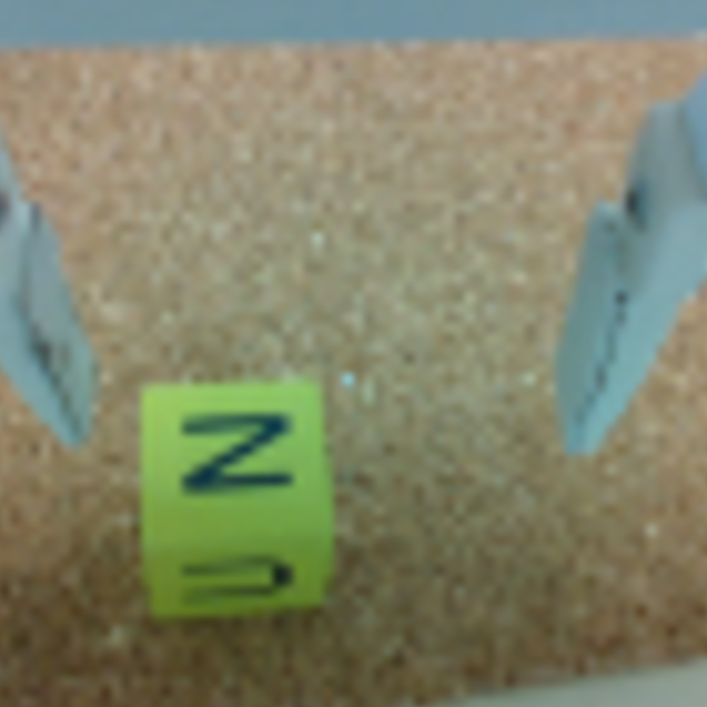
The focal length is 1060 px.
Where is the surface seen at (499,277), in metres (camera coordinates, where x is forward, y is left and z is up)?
(0.271, -0.037, 0.019)

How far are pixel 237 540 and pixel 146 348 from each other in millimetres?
72

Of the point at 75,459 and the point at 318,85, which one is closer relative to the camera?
the point at 75,459

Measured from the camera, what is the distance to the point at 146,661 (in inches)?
8.25

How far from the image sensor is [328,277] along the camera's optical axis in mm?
267

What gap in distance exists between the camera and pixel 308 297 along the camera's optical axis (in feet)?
0.863

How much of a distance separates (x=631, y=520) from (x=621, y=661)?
3.3cm

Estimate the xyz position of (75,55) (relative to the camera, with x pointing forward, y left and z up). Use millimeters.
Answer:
(302, 78, 83)

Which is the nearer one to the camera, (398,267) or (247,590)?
(247,590)

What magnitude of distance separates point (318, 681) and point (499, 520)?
5.4cm

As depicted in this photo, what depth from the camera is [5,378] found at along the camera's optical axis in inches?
9.60

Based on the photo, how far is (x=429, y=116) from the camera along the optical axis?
30.2 centimetres

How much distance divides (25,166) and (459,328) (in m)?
0.121

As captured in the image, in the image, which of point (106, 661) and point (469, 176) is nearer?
point (106, 661)

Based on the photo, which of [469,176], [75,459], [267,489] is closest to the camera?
[267,489]

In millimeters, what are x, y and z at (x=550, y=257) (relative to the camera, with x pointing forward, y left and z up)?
(277, -51, 25)

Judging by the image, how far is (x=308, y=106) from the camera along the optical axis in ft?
0.986

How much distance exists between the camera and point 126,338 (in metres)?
0.252

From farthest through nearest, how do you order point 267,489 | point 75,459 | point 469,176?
point 469,176, point 75,459, point 267,489

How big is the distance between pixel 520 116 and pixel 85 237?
0.126 m

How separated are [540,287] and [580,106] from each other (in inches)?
2.72

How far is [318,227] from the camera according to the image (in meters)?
0.276

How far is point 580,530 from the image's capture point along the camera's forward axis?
23.4 centimetres
